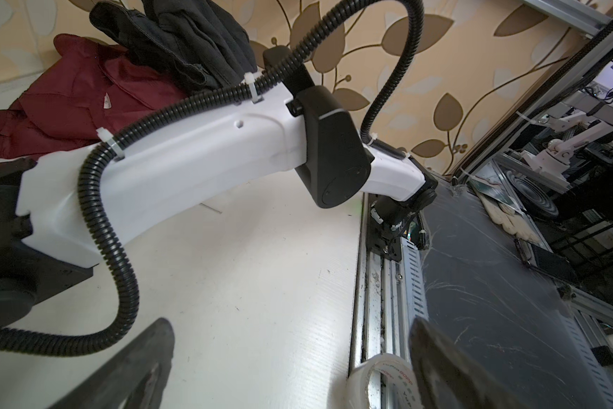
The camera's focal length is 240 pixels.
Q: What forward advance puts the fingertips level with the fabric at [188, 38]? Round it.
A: approximately 0.39 meters
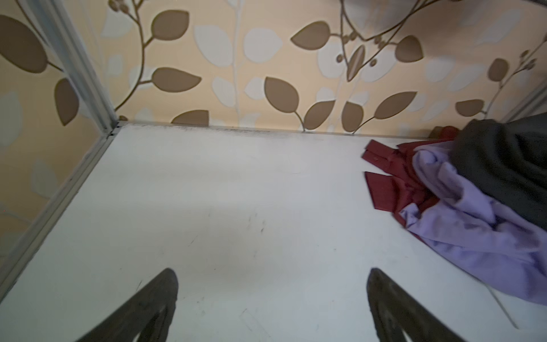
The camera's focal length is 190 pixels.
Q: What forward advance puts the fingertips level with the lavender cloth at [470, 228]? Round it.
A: approximately 0.19 meters
